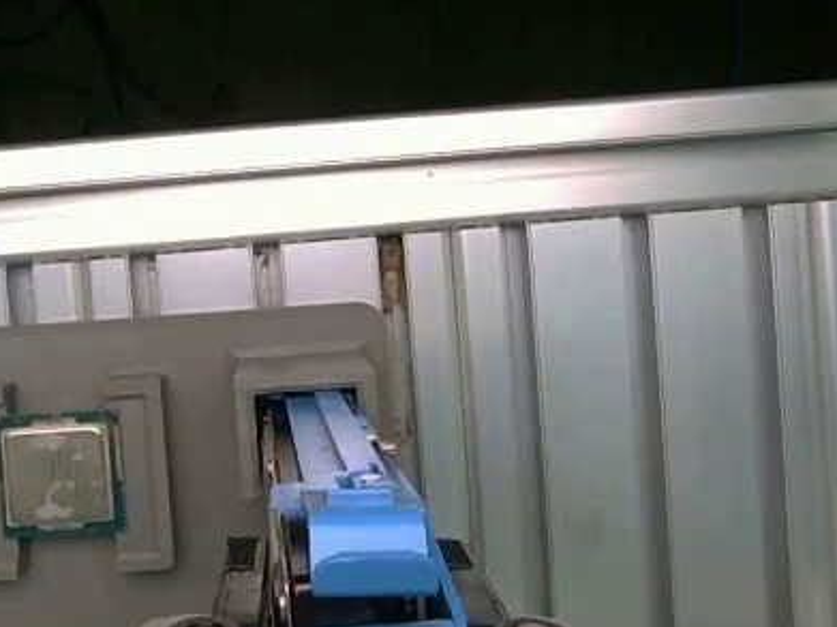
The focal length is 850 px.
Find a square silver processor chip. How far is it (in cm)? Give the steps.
Position in the image: (56, 456)
Opposite edges: (56, 418), (62, 531)
Size in pixels = sqrt((62 - 56)**2 + (531 - 418)**2) = 113 px
Real size ~ 3.4 cm
Depth = focal length * real size / size in pixels = 850 * 3.4 / 113 = 25.6 cm
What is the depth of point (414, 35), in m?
1.10
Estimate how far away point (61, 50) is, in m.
1.09
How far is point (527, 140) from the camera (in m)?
0.27
